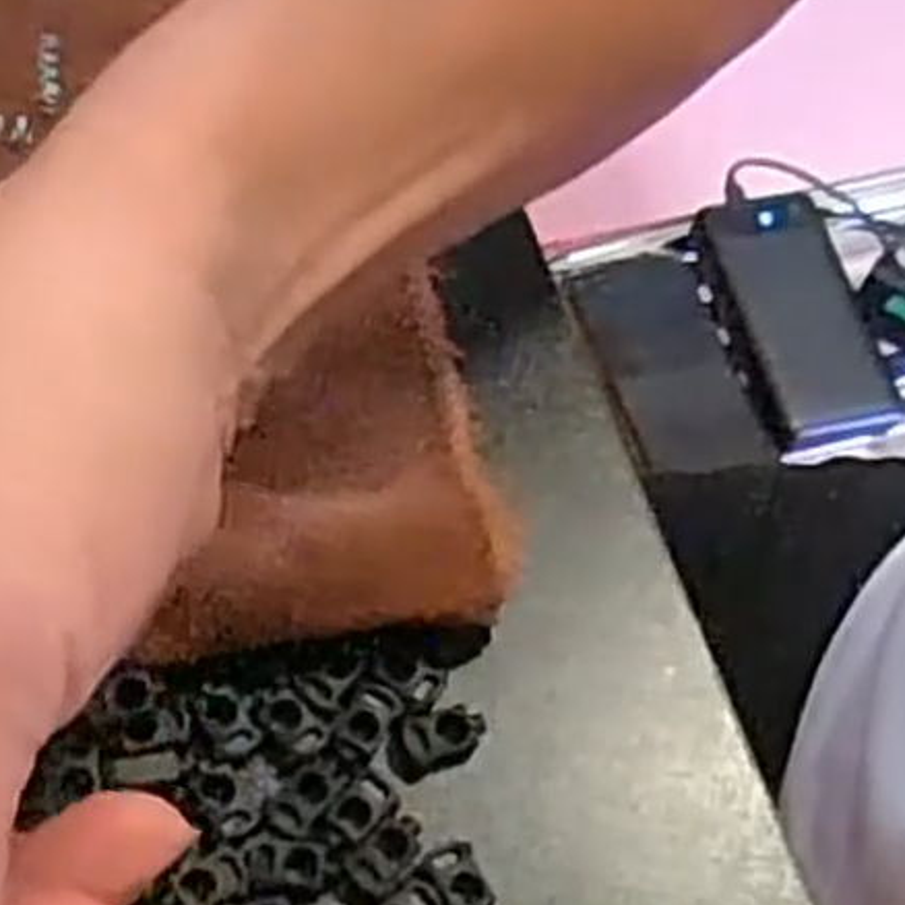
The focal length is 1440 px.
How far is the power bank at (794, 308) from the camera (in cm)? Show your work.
Endpoints: (739, 199), (843, 443)
Actual size ≈ 15.3 cm
Size in pixels = √((843 − 739)² + (443 − 199)²) = 265 px
Depth = focal length × actual size / size in pixels = 1440 × 15.3 / 265 = 83.1 cm
